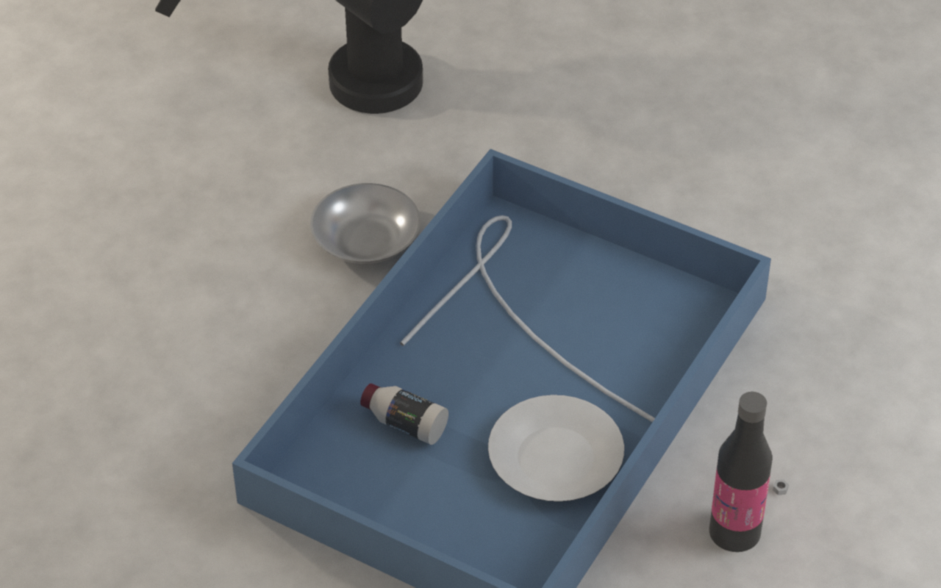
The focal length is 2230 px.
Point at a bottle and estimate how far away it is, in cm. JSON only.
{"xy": [742, 479], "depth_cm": 245.2}
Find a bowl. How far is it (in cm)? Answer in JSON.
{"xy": [365, 223], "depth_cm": 290.6}
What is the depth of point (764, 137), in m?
3.020
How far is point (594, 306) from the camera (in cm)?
280.5
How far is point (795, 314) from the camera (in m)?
2.799
